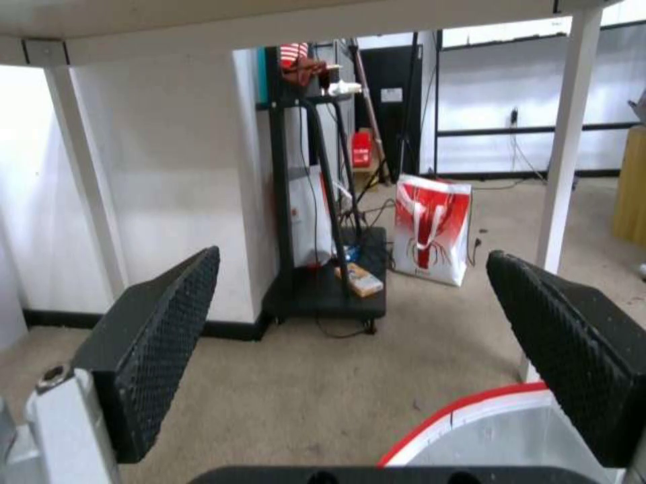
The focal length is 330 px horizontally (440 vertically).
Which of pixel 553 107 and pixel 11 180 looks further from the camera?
pixel 553 107

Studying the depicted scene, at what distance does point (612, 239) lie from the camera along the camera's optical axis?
157.7 cm

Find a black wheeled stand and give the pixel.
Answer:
(323, 296)

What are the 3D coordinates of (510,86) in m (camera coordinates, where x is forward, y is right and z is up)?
(2.529, 1.427, 0.922)

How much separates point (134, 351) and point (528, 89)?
3.064 m

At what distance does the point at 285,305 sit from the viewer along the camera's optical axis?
3.497ft

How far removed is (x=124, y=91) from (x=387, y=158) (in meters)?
2.166

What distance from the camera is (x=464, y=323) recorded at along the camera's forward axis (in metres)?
1.073

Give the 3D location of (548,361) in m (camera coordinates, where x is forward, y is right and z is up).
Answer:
(0.093, 0.063, -0.025)

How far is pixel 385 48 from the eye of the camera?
2.532 meters

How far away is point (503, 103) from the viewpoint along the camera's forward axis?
2.574 m

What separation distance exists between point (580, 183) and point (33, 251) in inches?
126.12

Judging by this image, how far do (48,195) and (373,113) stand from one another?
2.169 meters

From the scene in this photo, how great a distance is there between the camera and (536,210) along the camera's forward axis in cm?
201.7

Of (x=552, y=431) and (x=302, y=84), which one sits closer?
(x=552, y=431)

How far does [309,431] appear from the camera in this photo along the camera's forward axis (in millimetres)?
746

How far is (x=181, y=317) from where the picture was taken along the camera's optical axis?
0.283 feet

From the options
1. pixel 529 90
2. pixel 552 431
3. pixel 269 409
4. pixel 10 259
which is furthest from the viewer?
pixel 529 90
